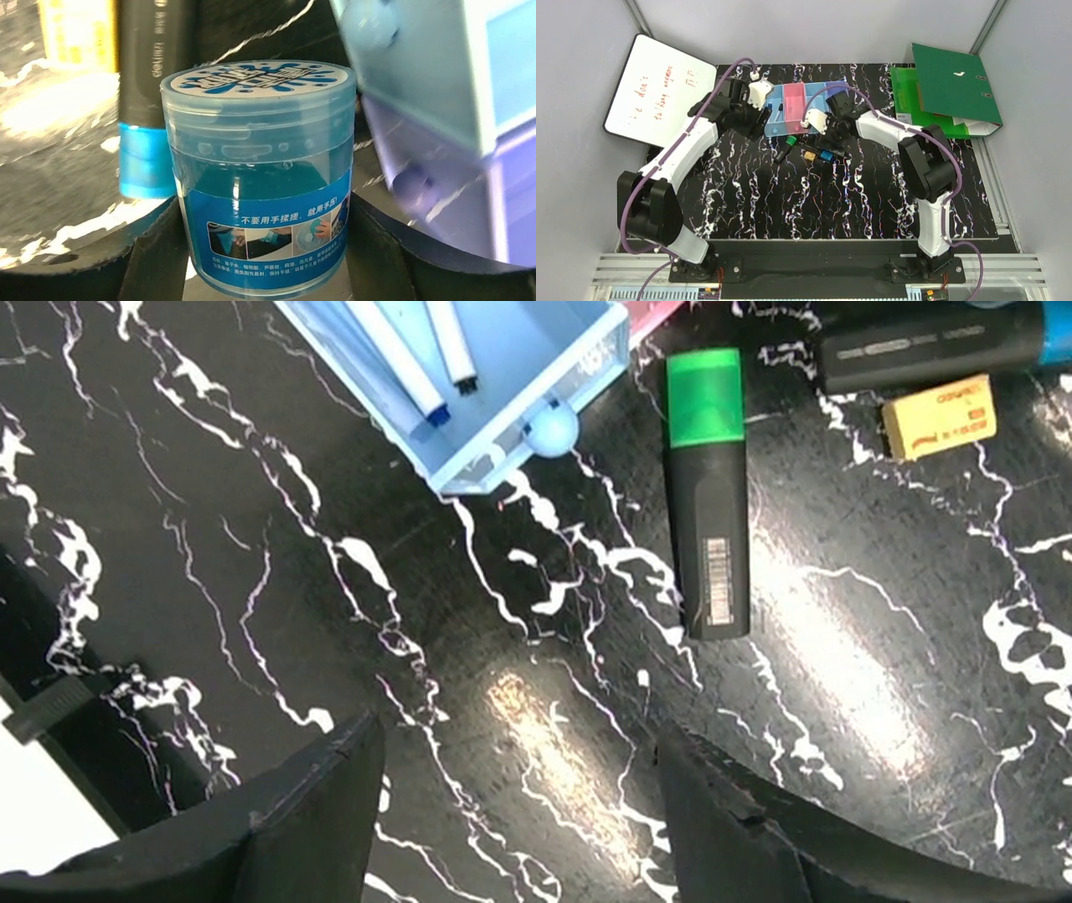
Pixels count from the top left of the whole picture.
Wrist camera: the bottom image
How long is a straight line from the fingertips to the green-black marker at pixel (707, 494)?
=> Approximately 15.2 cm.
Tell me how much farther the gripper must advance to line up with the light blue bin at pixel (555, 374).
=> 10.6 cm or so.
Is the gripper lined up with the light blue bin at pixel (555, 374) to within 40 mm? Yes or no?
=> Yes
